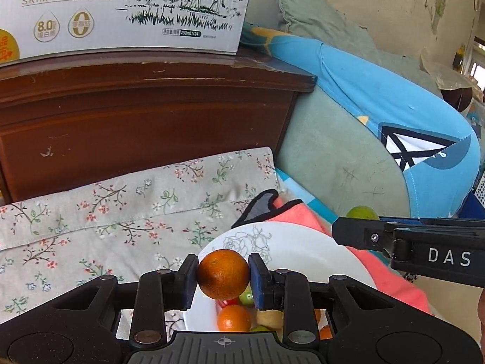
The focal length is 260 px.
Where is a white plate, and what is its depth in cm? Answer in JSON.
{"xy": [296, 248], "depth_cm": 29.1}
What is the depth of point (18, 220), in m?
0.225
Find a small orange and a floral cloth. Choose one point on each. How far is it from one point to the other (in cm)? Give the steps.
Small orange: pixel (222, 275), depth ≈ 13.2 cm
Floral cloth: pixel (8, 259), depth ≈ 20.9 cm
Offset in the image plane ≈ 23.7 cm
Depth offset = 20.9 - 13.2 = 7.7 cm
Straight-line distance = sqrt(offset in the image plane^2 + depth offset^2) = sqrt(23.7^2 + 7.7^2) = 24.9 cm
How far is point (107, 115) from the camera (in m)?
0.261
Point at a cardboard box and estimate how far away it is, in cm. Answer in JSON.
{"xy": [51, 9], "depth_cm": 18.2}
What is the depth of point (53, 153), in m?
0.248
